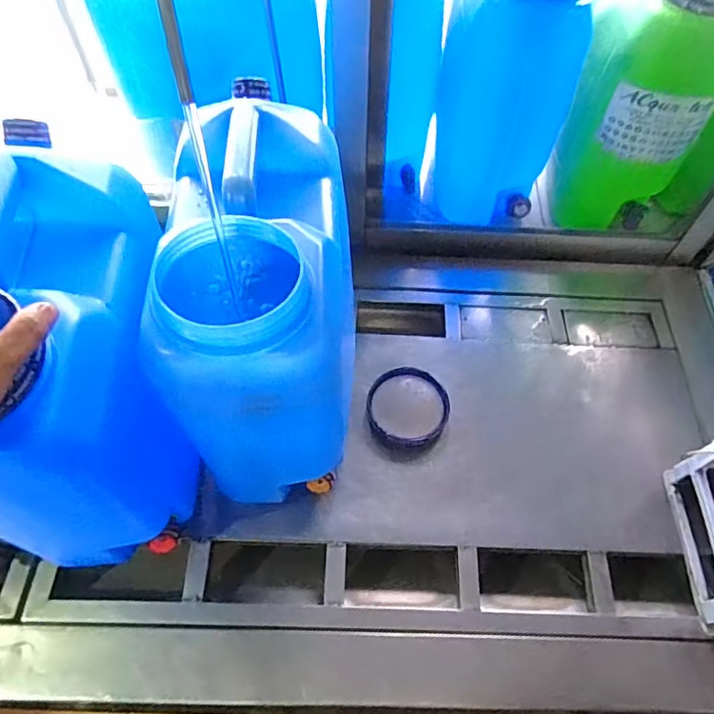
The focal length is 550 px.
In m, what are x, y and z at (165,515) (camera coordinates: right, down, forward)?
(-0.217, 0.181, 0.639)

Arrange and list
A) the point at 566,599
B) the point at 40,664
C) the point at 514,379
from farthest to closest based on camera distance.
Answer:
the point at 514,379 > the point at 566,599 > the point at 40,664

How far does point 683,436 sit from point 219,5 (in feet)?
2.960

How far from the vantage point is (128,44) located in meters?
0.791

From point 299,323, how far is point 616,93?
0.634m

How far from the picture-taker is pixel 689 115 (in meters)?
0.763

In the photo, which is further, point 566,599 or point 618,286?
point 618,286

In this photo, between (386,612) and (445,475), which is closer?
(386,612)

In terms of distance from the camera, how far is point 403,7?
0.757 meters

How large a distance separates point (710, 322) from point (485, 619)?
616 millimetres

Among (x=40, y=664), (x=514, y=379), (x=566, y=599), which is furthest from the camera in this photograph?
(x=514, y=379)

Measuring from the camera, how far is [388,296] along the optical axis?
949 millimetres

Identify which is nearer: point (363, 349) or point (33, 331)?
point (33, 331)

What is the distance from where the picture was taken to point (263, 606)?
2.317 ft

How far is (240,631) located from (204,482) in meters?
0.194

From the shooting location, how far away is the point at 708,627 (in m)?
0.657

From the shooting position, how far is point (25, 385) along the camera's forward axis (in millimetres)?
396

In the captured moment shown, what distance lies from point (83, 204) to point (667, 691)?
850mm

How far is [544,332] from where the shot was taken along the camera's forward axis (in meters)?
0.888

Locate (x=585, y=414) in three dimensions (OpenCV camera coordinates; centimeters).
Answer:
(35.1, 8.9, 83.5)

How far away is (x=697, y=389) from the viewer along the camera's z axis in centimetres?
84.0

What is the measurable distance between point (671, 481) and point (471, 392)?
29.9 cm

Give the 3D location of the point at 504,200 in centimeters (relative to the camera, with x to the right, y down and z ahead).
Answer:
(25.8, -27.2, 95.9)
